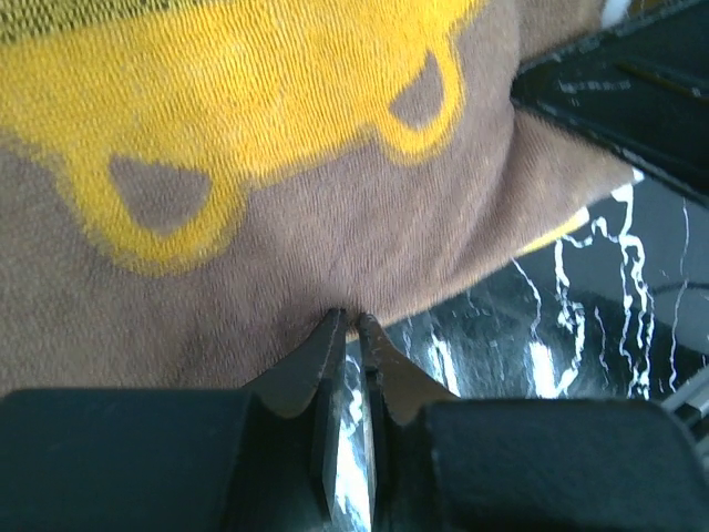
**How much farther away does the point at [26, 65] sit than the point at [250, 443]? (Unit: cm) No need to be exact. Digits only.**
5

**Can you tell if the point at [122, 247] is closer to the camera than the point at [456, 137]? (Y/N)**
Y

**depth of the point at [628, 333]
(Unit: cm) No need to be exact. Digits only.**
25

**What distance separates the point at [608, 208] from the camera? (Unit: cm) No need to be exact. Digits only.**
21

